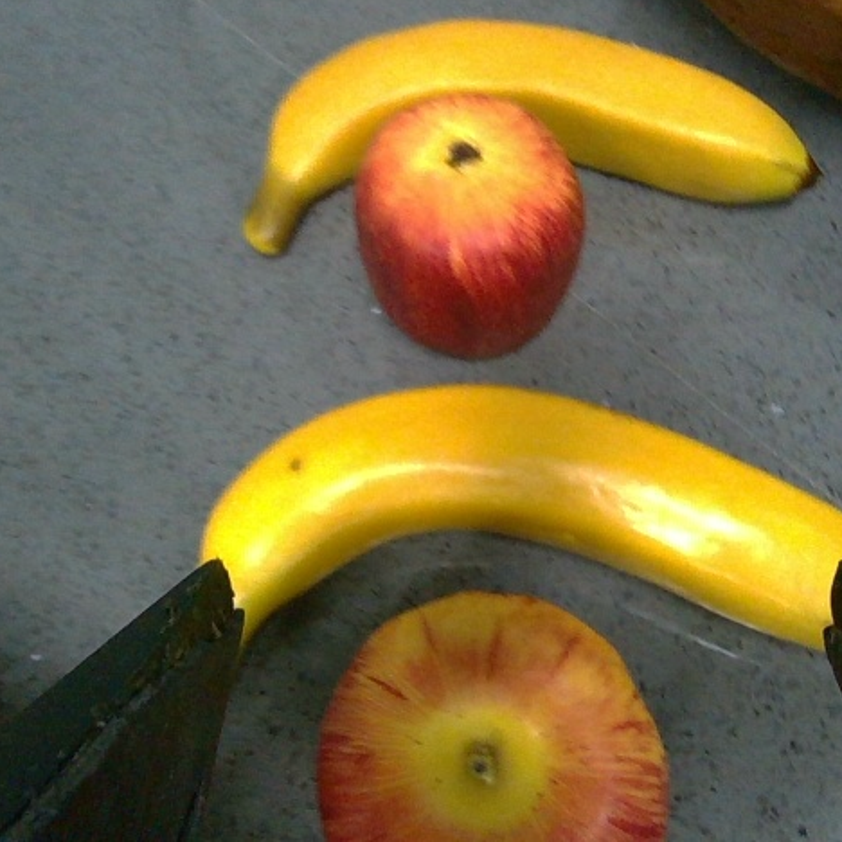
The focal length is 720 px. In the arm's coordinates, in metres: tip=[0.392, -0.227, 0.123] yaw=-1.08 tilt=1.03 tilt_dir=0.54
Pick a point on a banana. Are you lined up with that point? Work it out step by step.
Banana: pixel (571, 474)
Where the gripper would land if lowered vertically: (511, 636)
Gap right in the picture ≈ 0.016 m
Gap up in the picture ≈ 0.045 m
Picture right, in the arm's axes = (cos(yaw), sin(yaw)) = (cos(-1.08), sin(-1.08)) = (0.471, -0.882)
Picture up, in the arm's axes = (-sin(yaw), cos(yaw)) = (0.882, 0.471)
Move = gap right × picture right + gap up × picture up = 0.016 × (0.471, -0.882) + 0.045 × (0.882, 0.471) = (0.047, 0.007) m
Goal = tip + move = (0.392, -0.227) + (0.047, 0.007) = (0.439, -0.220) m
Length of the move = √(0.047² + 0.007²) = 0.048 m
Lined up (within 0.02 m)? 0.048 ≥ 0.02, so no
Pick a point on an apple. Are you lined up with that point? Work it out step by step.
Apple: pixel (486, 716)
Where the gripper would land if lowered vertically: (511, 636)
Gap right in the picture ≈ -0.004 m
Gap up in the picture ≈ -0.015 m
Picture right, in the arm's axes = (cos(yaw), sin(yaw)) = (cos(-1.08), sin(-1.08)) = (0.471, -0.882)
Picture up, in the arm's axes = (-sin(yaw), cos(yaw)) = (0.882, 0.471)
Move = gap right × picture right + gap up × picture up = -0.004 × (0.471, -0.882) + (-0.015) × (0.882, 0.471) = (-0.015, -0.004) m
Goal = tip + move = (0.392, -0.227) + (-0.015, -0.004) = (0.377, -0.231) m
Length of the move = √((-0.015)² + (-0.004)²) = 0.016 m
Lined up (within 0.02 m)? 0.016 < 0.02, so yes
